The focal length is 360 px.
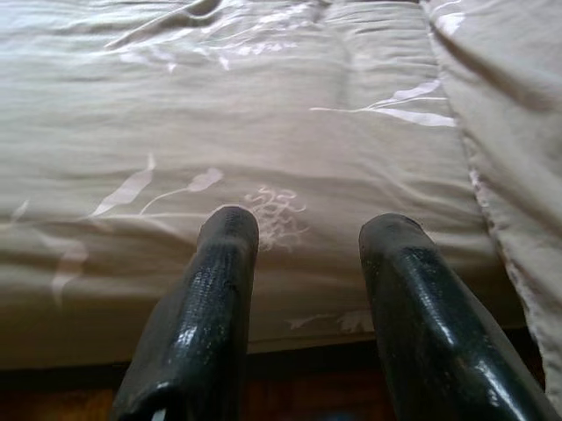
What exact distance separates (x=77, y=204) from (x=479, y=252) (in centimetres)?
33.4

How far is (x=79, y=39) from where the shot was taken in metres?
0.405

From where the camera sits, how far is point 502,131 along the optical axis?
276mm

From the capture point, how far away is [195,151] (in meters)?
0.317

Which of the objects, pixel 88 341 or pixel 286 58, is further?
pixel 286 58

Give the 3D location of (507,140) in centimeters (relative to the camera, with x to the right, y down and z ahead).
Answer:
(17.5, -5.2, 27.0)

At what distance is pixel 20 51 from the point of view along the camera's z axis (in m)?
0.393

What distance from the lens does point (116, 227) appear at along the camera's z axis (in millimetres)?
282

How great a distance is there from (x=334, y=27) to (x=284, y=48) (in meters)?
0.076

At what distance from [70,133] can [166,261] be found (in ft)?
0.529

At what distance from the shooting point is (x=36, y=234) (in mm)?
280

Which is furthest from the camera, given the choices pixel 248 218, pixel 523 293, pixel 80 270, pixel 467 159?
pixel 467 159

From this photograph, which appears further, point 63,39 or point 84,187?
point 63,39

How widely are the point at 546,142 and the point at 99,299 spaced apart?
1.168 ft

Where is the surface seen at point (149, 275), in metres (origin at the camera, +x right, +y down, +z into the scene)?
(-0.106, 0.054, 0.281)

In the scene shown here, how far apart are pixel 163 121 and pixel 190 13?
0.610ft

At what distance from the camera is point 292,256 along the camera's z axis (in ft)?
0.935

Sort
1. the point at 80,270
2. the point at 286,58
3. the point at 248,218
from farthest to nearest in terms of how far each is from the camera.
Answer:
the point at 286,58 > the point at 80,270 > the point at 248,218

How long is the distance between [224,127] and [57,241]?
6.68 inches

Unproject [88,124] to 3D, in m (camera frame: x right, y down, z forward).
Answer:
(-0.184, -0.079, 0.334)

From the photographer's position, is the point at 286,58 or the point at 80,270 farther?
the point at 286,58

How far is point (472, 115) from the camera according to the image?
303 millimetres

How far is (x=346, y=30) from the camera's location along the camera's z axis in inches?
16.69
